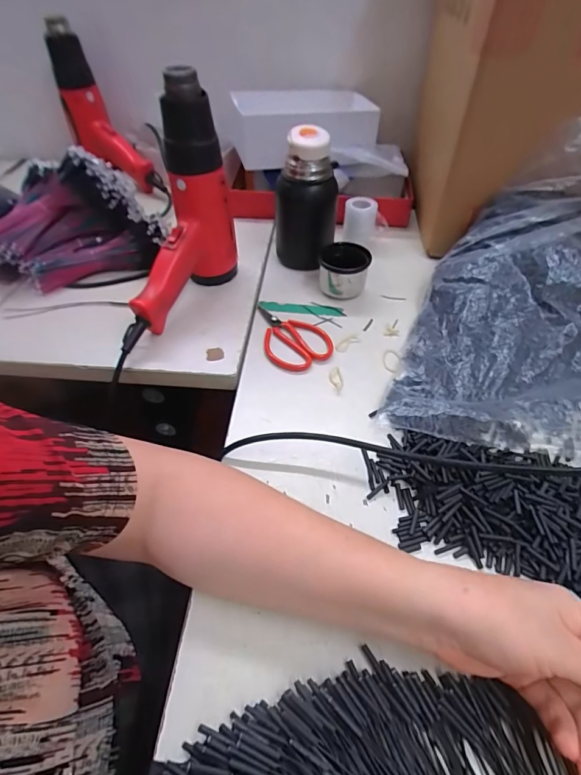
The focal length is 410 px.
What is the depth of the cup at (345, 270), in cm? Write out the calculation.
Edges: (345, 241), (345, 300)
Physical size ≈ 8.0 cm
Size in the image = 300 − 241 = 59 px
Depth = focal length × physical size / size in the image = 410 × 8.0 / 59 = 55.6 cm
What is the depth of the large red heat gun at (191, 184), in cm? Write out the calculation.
Edges: (191, 66), (152, 334)
Physical size ≈ 31.6 cm
Size in the image = √((191 − 152)² + (334 − 66)²) = 271 px
Depth = focal length × physical size / size in the image = 410 × 31.6 / 271 = 47.8 cm
